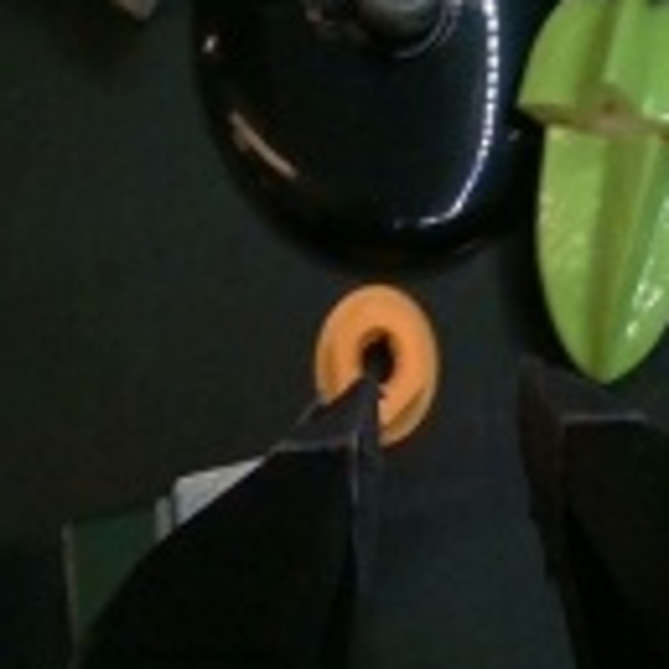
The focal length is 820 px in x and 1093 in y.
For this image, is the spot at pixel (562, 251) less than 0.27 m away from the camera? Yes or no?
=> yes
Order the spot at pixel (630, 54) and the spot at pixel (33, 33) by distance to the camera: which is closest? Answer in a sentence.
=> Of the spot at pixel (630, 54) and the spot at pixel (33, 33), the one in front from the camera's view is the spot at pixel (630, 54).
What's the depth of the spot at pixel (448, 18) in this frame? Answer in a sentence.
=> The distance between the lens and the spot at pixel (448, 18) is 0.223 m.
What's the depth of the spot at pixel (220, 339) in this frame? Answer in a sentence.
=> By my estimate, the spot at pixel (220, 339) is 0.226 m from the camera.
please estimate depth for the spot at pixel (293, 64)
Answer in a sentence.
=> From the viewpoint of this photo, the spot at pixel (293, 64) is 0.224 m away.
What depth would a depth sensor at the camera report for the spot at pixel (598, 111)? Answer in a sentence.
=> By my estimate, the spot at pixel (598, 111) is 0.199 m from the camera.
